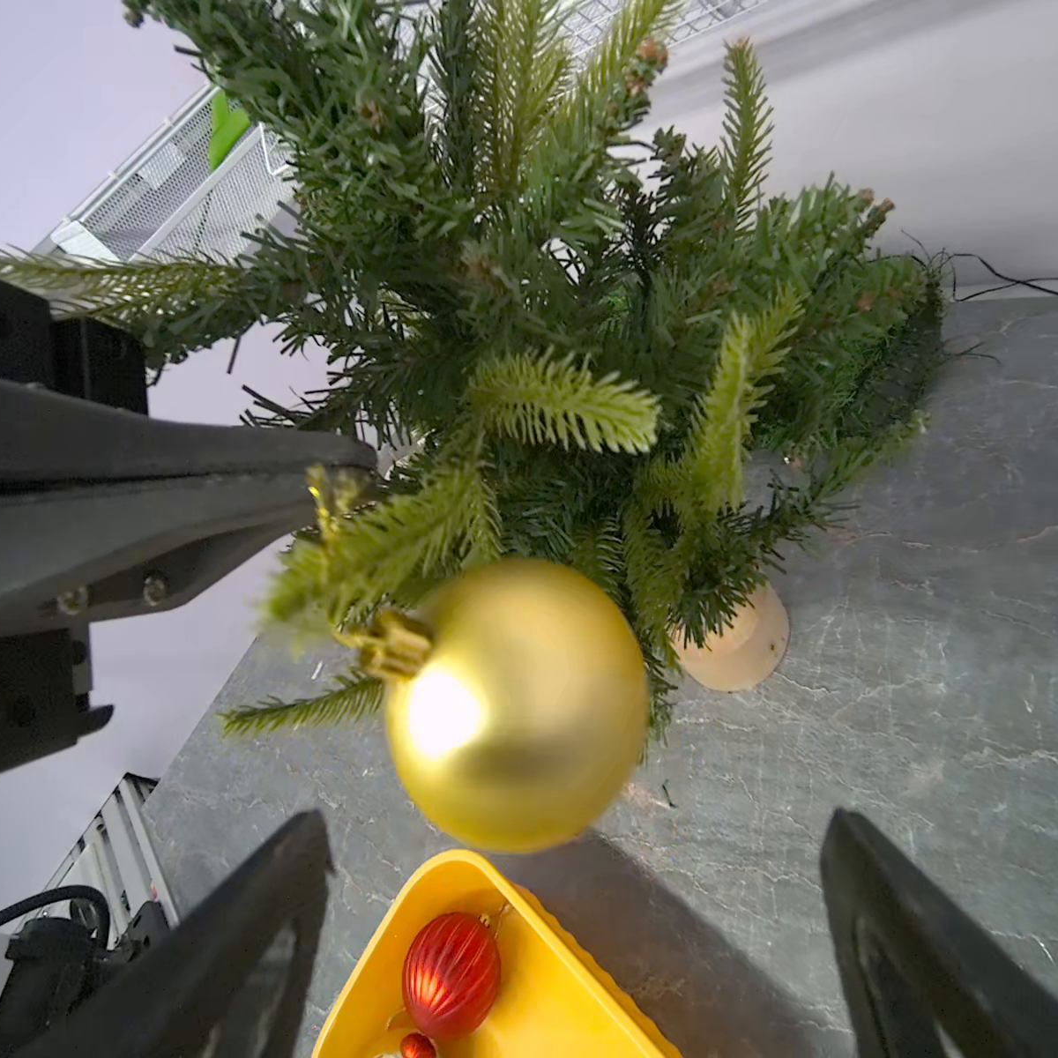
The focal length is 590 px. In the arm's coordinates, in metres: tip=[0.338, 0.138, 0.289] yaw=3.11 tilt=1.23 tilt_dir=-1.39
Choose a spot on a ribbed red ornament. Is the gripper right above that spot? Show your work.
Ribbed red ornament: pixel (450, 975)
Going straight down, the gripper lands at: (876, 990)
Offset right in the image ≈ -0.215 m
Offset up in the image ≈ 0.008 m
Image right, in the arm's axes = (cos(yaw), sin(yaw)) = (cos(3.11), sin(3.11)) = (-1.000, 0.032)
Image up, in the arm's axes = (-sin(yaw), cos(yaw)) = (-0.032, -1.000)
Move = offset right · image right + offset up · image up = -0.215 · (-1.000, 0.032) + 0.008 · (-0.032, -1.000) = (0.215, -0.015) m
Target = tip + move = (0.338, 0.138) + (0.215, -0.015) = (0.553, 0.123) m
Length of the move = √(0.215² + (-0.015)²) = 0.216 m
Lined up (within 0.02 m)? 0.216 ≥ 0.02, so no
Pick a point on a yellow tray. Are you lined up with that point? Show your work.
Yellow tray: pixel (562, 1011)
Going straight down, the gripper lands at: (876, 990)
Offset right in the image ≈ -0.170 m
Offset up in the image ≈ -0.005 m
Image right, in the arm's axes = (cos(yaw), sin(yaw)) = (cos(3.11), sin(3.11)) = (-1.000, 0.032)
Image up, in the arm's axes = (-sin(yaw), cos(yaw)) = (-0.032, -1.000)
Move = offset right · image right + offset up · image up = -0.170 · (-1.000, 0.032) + (-0.005) · (-0.032, -1.000) = (0.170, 0.000) m
Target = tip + move = (0.338, 0.138) + (0.170, 0.000) = (0.508, 0.138) m
Length of the move = √(0.170² + 0.000²) = 0.170 m
Lined up (within 0.02 m)? 0.170 ≥ 0.02, so no
